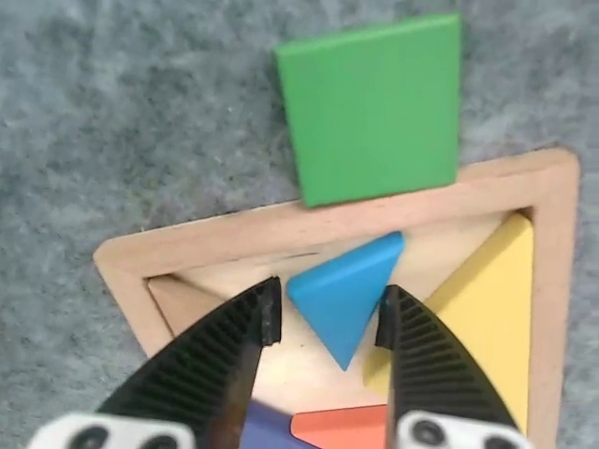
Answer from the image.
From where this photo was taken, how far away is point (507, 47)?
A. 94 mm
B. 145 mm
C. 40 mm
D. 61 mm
A.
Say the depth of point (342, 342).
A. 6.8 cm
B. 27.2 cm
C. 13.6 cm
C.
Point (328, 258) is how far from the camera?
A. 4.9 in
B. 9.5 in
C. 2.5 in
A.
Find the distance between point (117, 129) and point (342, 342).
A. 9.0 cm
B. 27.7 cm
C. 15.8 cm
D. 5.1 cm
A.
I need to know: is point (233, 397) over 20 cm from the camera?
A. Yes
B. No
B.
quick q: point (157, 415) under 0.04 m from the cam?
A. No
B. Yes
A.
